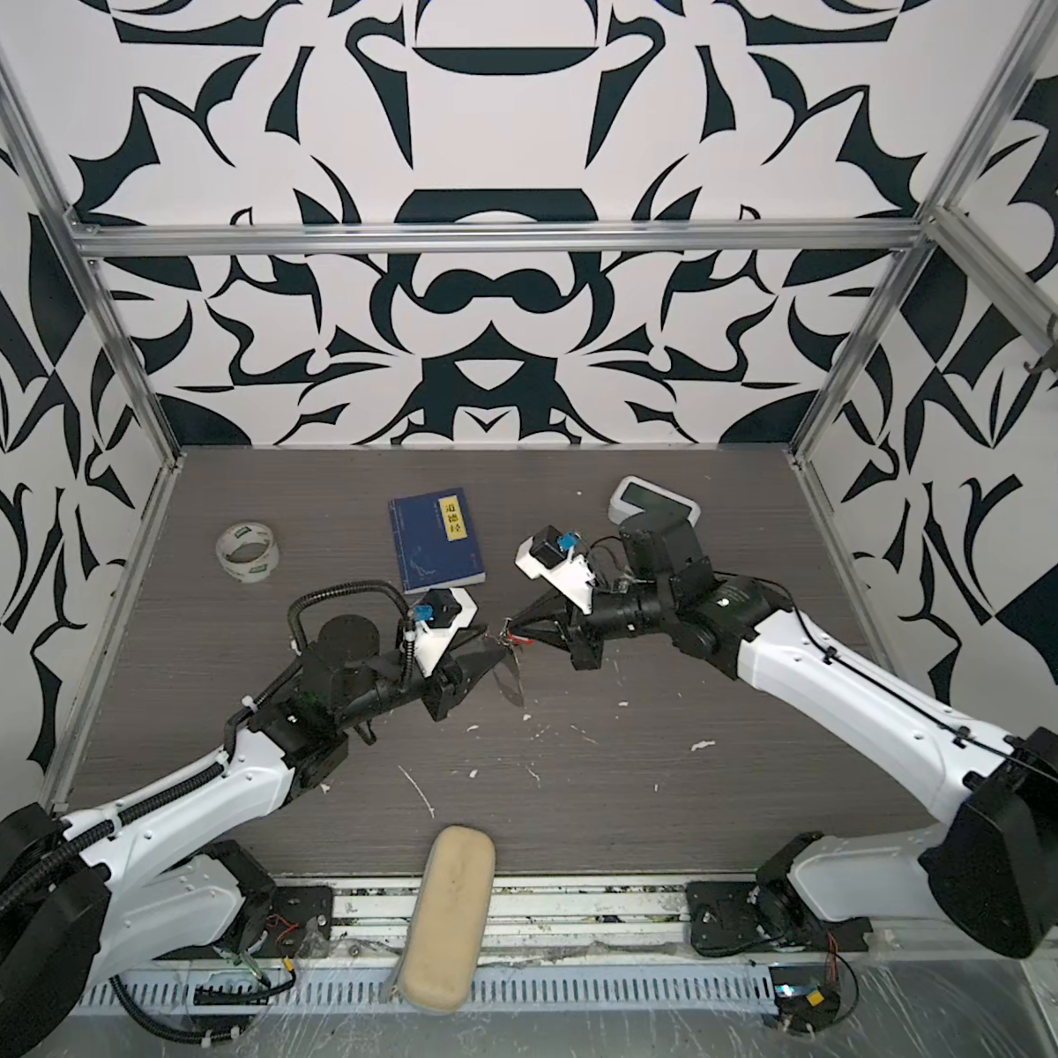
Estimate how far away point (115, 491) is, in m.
1.095
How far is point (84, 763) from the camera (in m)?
0.884
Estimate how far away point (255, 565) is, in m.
1.022
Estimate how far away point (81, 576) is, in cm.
101.0
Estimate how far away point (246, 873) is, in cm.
66.3
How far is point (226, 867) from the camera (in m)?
0.657
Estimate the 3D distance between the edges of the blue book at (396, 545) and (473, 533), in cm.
12.6
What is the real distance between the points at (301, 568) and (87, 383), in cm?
43.6
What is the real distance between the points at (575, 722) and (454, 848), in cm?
23.9
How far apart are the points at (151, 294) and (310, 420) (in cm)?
32.6
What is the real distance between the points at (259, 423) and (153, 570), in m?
0.322
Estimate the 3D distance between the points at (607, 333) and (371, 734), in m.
0.735
